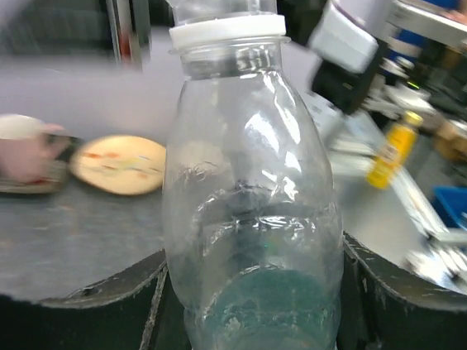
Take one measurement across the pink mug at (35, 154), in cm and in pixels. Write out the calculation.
Actual span ≈ 11.9 cm
Edges: (35, 118), (35, 179)
Span in pixels = 179 − 118 = 61 px
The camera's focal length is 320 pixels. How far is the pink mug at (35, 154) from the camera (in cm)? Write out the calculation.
Distance = focal length × actual span / span in pixels = 320 × 11.9 / 61 = 62.4 cm
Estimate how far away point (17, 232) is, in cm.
56.2
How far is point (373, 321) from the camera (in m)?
0.081
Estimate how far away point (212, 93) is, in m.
0.079
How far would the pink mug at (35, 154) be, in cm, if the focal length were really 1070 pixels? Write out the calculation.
Distance = focal length × actual span / span in pixels = 1070 × 11.9 / 61 = 208.7 cm
